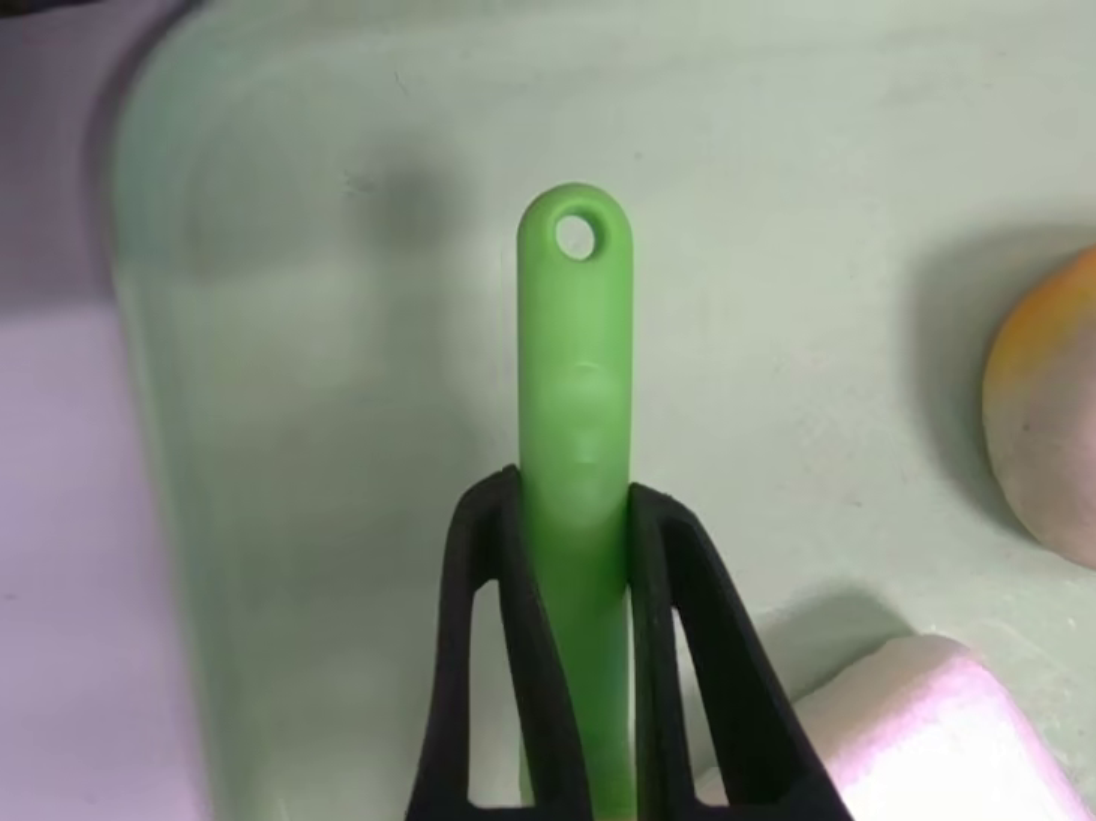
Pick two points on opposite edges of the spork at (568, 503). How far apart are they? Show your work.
Physical span ≈ 1.5 cm
Opposite edges: (523, 504), (625, 503)
Span in the image = √((625 - 523)² + (504 - 503)²) = 102 px
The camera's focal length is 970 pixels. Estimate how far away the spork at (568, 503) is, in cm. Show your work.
Distance = focal length × physical span / span in the image = 970 × 1.5 / 102 = 14.3 cm
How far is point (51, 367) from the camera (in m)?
0.166
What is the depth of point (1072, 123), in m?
0.165
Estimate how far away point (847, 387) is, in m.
0.168
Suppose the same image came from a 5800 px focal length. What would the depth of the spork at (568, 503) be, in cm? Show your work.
Distance = focal length × physical span / span in the image = 5800 × 1.5 / 102 = 85.3 cm
